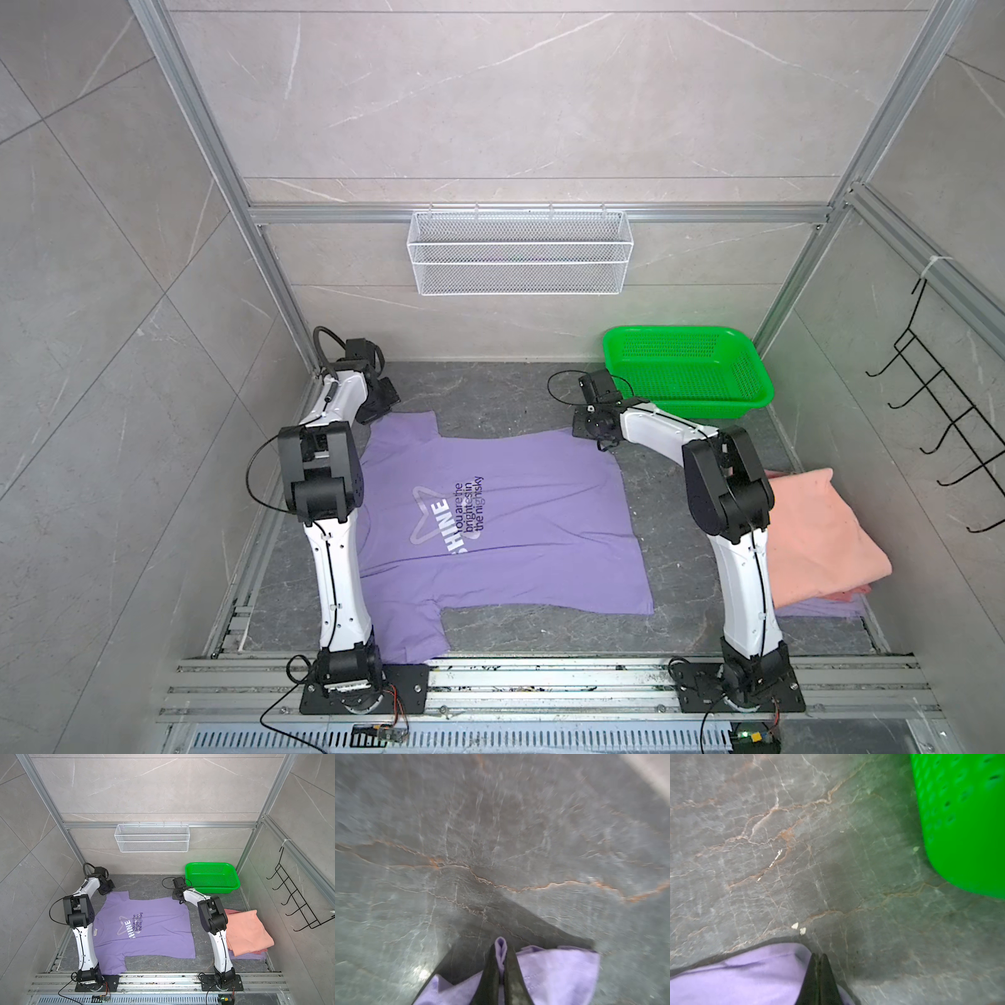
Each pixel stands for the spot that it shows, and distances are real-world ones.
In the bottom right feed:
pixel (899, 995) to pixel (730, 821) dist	19.3 centimeters
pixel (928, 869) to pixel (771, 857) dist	12.6 centimeters
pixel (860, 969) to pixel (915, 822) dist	11.3 centimeters
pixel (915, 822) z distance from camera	11.9 centimeters
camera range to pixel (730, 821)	12.1 centimeters
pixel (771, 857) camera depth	11.7 centimeters
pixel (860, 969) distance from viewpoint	10.7 centimeters
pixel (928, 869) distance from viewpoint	11.5 centimeters
